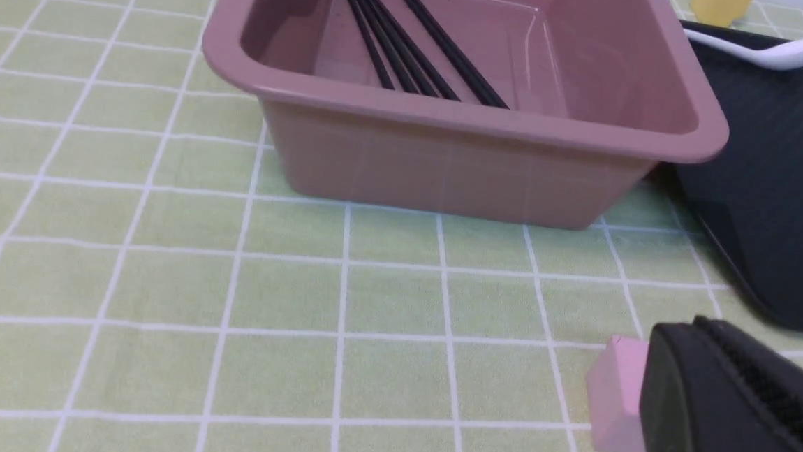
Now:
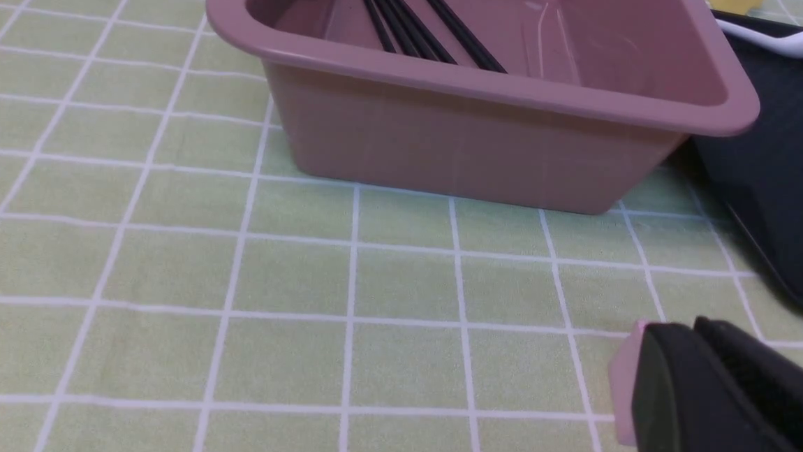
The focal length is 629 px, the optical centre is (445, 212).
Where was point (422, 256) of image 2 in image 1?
[410, 272]
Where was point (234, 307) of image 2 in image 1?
[230, 324]
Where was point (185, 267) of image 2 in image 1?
[184, 287]
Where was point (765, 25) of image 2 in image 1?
[747, 37]
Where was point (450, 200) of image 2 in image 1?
[438, 217]
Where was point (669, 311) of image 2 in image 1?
[645, 324]
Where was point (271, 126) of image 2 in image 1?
[266, 147]
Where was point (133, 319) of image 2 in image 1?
[135, 337]
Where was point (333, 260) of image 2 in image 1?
[325, 277]
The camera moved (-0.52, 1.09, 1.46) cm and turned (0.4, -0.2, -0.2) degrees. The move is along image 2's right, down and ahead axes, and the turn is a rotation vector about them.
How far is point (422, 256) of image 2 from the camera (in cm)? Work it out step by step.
Match in image 1: (410, 272)
Lens distortion: small
Corrected for the turn = (410, 272) rotated by (-0.4, 0.2, 0.2) degrees = (412, 276)
Parallax in y = 276 − 256 = 20 px
Pixels from centre = 276 − 212 = 64 px
Depth = (focal length × move down − pixels from centre × move ahead) / parallax = (629 × 1.09 − 64 × 1.46) / 20 = (685.61 − 93.44) / 20 = 592.17 / 20 = 29.6 cm
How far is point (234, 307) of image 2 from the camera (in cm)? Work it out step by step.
Match in image 1: (230, 324)
Lens distortion: small
Corrected for the turn = (230, 324) rotated by (-0.4, 0.2, 0.2) degrees = (232, 328)
Parallax in y = 328 − 307 = 21 px
Pixels from centre = 328 − 212 = 116 px
Depth = (focal length × move down − pixels from centre × move ahead) / parallax = (629 × 1.09 − 116 × 1.46) / 21 = (685.61 − 169.36) / 21 = 516.25 / 21 = 24.6 cm
